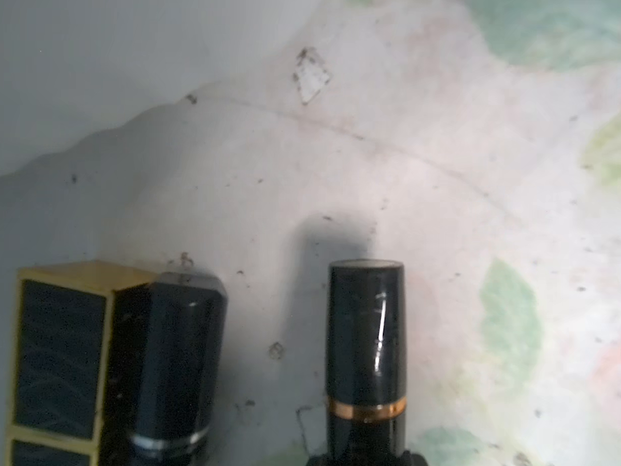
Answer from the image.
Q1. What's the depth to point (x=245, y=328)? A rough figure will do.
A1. That's 0.10 metres.

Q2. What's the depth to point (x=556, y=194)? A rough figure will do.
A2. That's 0.08 metres.

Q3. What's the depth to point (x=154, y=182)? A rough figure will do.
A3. That's 0.10 metres.

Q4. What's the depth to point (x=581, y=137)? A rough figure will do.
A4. That's 0.08 metres.

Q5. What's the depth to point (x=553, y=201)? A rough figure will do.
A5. That's 0.08 metres.

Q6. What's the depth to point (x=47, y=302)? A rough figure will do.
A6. That's 0.09 metres.

